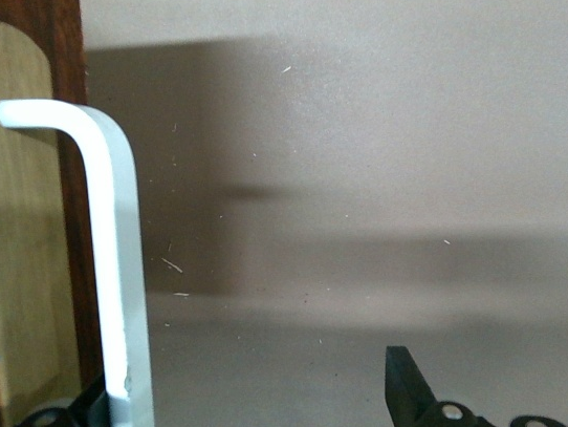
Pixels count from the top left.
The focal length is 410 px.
Let me check the distance from the handle at <121, 269> to the spot at pixel <95, 313>. Answer in a sentence. It may not be in the frame, in which case answer "null".
Answer:
The distance is about 5.7 centimeters.
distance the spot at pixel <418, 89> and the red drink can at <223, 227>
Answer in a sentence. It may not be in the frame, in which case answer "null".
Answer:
null
